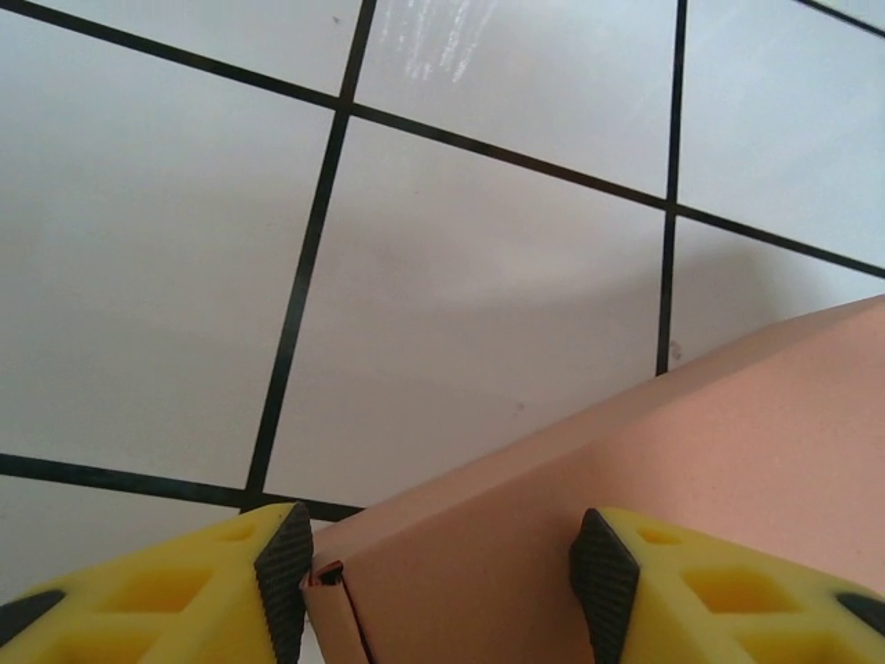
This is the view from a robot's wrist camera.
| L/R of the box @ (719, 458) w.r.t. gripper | Right. |
